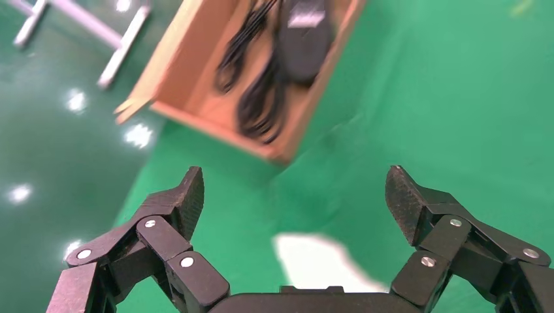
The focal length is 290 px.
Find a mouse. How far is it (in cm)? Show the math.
Position in the image: (304, 39)
Opposite edges: (278, 42), (332, 42)
Apparent size = 332 − 278 = 54 px
True size ≈ 6.3 cm
Distance = focal length × true size ÷ apparent size = 290 × 6.3 ÷ 54 = 33.8 cm
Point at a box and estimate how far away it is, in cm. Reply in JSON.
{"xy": [195, 97], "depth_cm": 37.4}
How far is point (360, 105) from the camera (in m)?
0.309
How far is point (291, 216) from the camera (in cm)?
30.7
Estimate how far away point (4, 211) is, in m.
1.428
